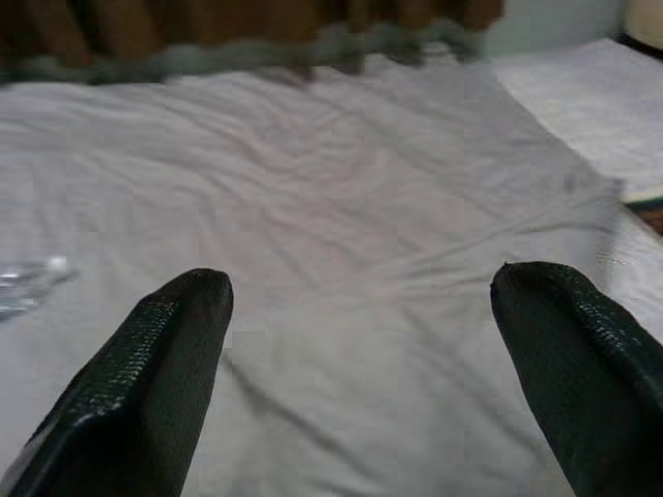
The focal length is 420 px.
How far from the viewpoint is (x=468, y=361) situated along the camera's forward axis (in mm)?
375

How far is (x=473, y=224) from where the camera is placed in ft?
1.742

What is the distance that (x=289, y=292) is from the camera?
0.467 m

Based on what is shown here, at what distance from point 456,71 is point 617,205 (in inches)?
20.96

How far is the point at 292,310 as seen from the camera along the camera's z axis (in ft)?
1.453

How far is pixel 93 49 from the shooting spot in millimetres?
930

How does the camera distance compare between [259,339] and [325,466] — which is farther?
[259,339]

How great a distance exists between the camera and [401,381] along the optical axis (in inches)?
14.48

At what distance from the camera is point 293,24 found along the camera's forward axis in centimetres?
85.2

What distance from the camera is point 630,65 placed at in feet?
3.035

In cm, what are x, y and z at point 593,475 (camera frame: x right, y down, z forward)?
(4.1, 3.6, 6.6)

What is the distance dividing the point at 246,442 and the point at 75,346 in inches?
8.54

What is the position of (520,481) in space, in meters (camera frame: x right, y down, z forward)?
(0.143, 0.182, 0.325)

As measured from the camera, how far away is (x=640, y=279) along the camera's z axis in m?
0.462

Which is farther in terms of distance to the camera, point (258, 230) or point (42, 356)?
point (258, 230)

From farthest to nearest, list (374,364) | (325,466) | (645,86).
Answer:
(645,86) > (374,364) > (325,466)

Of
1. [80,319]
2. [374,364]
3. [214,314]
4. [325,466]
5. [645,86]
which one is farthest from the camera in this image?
[645,86]

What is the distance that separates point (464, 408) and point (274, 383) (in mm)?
165

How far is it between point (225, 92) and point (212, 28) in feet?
0.486

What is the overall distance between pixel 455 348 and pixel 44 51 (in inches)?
43.80

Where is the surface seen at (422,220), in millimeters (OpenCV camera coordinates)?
(112, -38, 549)

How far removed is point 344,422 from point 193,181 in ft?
1.544
